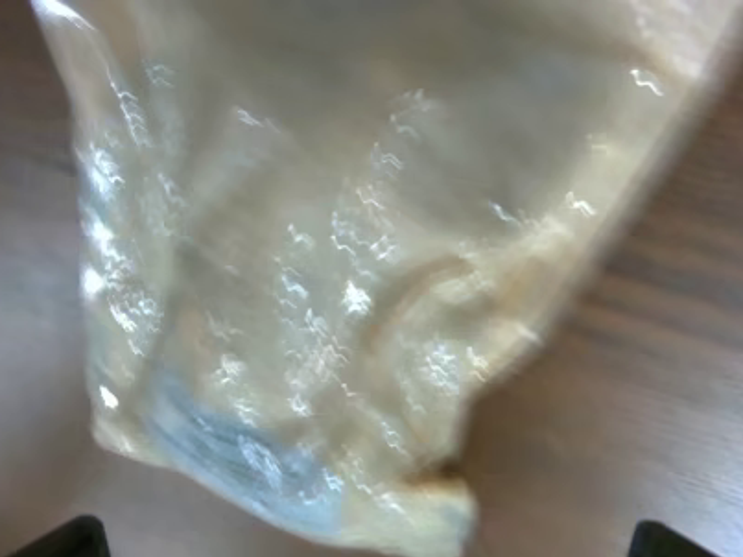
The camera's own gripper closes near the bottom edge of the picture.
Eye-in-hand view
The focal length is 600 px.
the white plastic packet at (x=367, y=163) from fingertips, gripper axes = 0.0 centimetres right, 4.4 centimetres up and 9.7 centimetres forward
